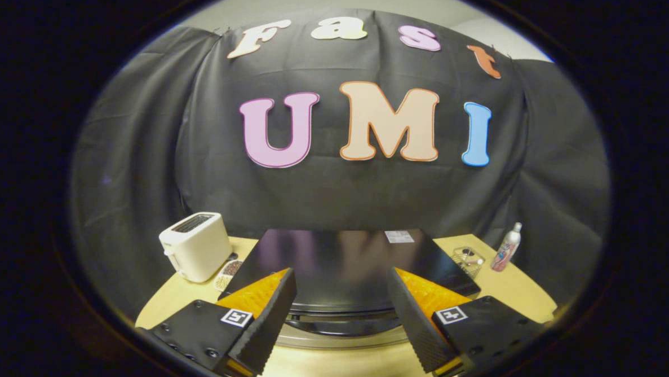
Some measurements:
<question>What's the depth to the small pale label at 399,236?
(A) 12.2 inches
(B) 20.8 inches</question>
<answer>(A)</answer>
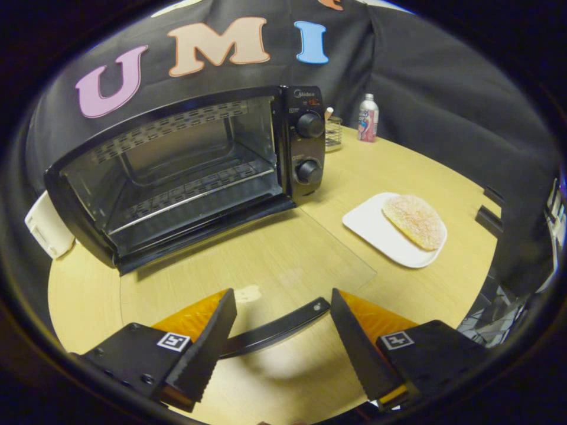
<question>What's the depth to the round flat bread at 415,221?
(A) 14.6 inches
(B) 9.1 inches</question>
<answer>(B)</answer>
